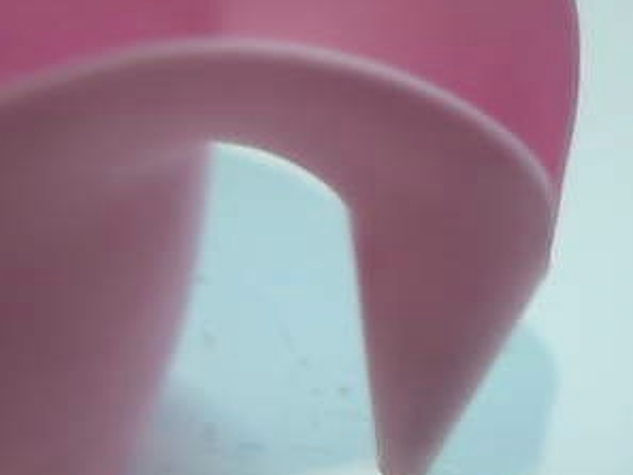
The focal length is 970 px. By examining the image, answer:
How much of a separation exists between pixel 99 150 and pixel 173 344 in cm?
18.8

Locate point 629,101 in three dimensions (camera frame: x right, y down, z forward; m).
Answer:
(0.121, -0.052, 0.366)

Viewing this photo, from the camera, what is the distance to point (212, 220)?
33.8 centimetres

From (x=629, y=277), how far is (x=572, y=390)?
0.047 meters

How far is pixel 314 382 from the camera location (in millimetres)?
304

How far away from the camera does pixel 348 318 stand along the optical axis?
31.6 cm

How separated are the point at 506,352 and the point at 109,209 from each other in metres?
0.189

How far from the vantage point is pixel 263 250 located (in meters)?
0.331

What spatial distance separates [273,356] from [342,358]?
21 millimetres

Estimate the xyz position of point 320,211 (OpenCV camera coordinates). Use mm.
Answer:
(1, -9, 339)

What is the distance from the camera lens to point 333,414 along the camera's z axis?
0.978 feet

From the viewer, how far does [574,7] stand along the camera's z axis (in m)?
0.383

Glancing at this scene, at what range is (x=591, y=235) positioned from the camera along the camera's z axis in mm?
331

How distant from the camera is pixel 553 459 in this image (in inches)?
11.35

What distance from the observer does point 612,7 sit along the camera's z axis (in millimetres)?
395

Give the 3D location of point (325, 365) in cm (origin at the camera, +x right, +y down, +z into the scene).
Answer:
(0.3, 3.9, 30.7)
